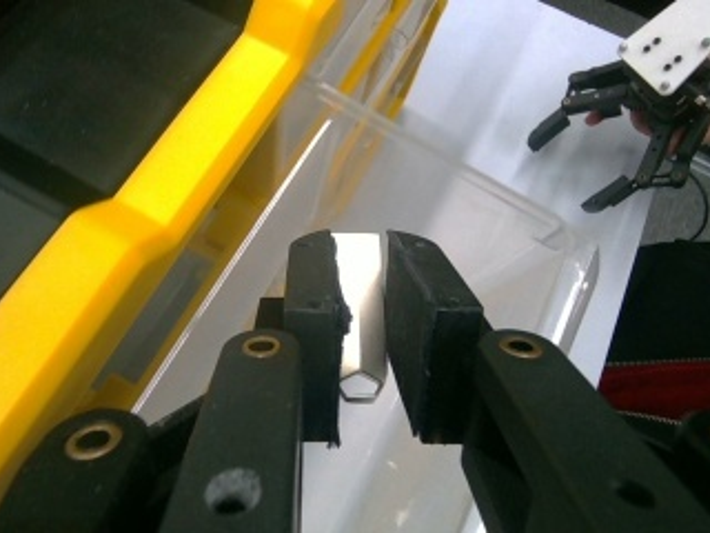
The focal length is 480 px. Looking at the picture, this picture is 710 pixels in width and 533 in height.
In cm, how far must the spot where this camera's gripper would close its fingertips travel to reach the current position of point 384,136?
4.4

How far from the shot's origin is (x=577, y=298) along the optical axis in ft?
0.404

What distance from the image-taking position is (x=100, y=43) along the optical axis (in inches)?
4.16

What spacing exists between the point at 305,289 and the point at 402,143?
6.5 cm

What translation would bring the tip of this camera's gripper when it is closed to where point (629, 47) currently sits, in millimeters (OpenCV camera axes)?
(200, -162, 259)

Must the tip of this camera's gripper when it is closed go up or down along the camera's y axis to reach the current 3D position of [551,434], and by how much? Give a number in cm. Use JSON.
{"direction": "down", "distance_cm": 1.7}

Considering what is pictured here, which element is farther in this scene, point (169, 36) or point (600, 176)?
point (600, 176)

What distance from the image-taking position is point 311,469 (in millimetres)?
368

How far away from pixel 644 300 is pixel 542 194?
5.25 inches

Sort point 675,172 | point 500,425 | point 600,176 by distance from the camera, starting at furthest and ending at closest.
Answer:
point 600,176
point 675,172
point 500,425

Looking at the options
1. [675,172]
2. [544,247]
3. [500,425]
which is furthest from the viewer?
[675,172]

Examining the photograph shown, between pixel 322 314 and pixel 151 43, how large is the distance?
0.257 feet

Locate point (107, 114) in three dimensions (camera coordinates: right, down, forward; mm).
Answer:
(-55, -34, 101)

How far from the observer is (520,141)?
50.0 cm

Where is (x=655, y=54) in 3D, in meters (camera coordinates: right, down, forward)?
(0.213, -0.151, 0.362)

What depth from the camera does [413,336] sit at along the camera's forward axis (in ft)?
0.279

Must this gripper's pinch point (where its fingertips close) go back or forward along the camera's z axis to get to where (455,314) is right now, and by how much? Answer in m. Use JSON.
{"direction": "back", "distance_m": 0.034}

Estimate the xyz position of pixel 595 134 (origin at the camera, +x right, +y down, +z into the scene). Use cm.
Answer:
(24.6, -13.6, 51.8)

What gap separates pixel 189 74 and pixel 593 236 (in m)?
0.455

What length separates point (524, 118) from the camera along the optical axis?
1.675ft

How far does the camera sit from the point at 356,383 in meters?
0.091

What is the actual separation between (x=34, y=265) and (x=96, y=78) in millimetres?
47

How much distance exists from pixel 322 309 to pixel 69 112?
2.90 inches

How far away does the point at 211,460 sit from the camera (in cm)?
5.1

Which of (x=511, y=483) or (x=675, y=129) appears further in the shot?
(x=675, y=129)

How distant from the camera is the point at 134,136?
0.101 meters

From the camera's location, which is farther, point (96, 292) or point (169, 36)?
point (169, 36)
